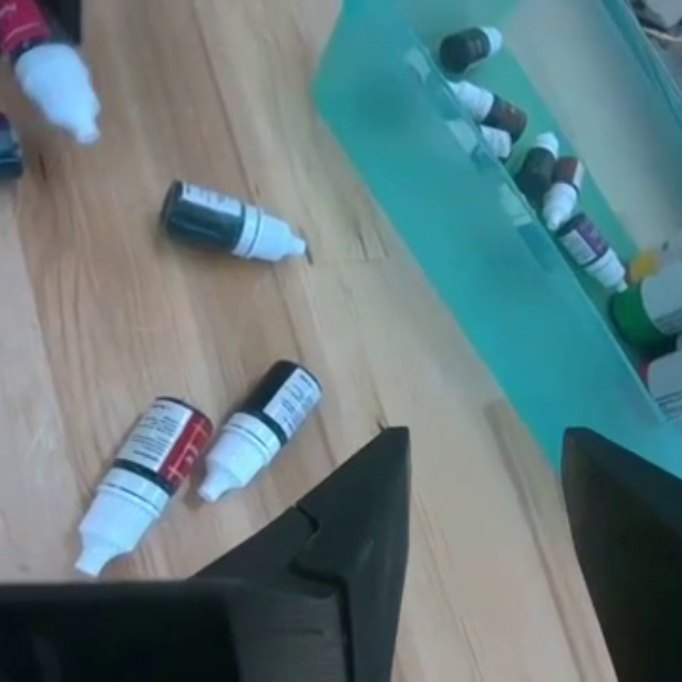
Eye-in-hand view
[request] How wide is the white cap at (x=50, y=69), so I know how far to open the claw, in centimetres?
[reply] Close to 1.7 centimetres.
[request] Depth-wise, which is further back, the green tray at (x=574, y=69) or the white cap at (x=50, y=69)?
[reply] The green tray is farther.
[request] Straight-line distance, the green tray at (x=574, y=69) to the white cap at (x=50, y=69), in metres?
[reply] 0.292 metres
